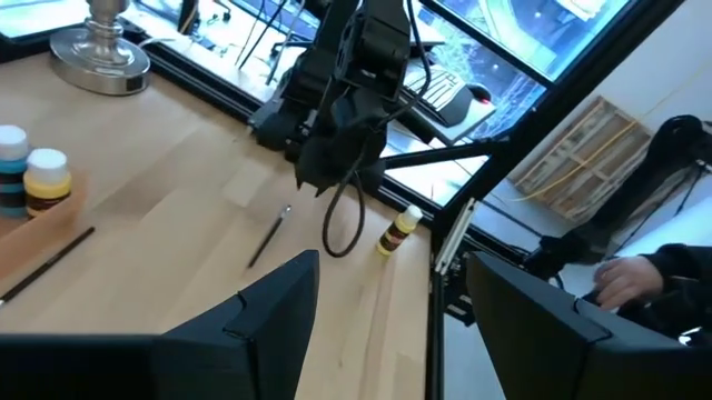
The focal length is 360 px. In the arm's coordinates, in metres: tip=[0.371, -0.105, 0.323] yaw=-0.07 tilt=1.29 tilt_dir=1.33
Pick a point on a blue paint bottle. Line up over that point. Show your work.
Blue paint bottle: pixel (13, 137)
Where the gripper would land: below the picture
Gap right in the picture: about -0.242 m
Gap up in the picture: about 0.215 m
Picture right, in the arm's axes = (cos(yaw), sin(yaw)) = (cos(-0.07), sin(-0.07)) = (0.998, -0.070)
Picture up, in the arm's axes = (-sin(yaw), cos(yaw)) = (0.070, 0.998)
Move = gap right * picture right + gap up * picture up = -0.242 * (0.998, -0.070) + 0.215 * (0.070, 0.998) = (-0.226, 0.232) m
Target = tip + move = (0.371, -0.105) + (-0.226, 0.232) = (0.145, 0.127) m
Distance to move = sqrt((-0.226)^2 + 0.232^2) = 0.324 m
Lined up already (within 0.02 m)? 0.324 >= 0.02, so no
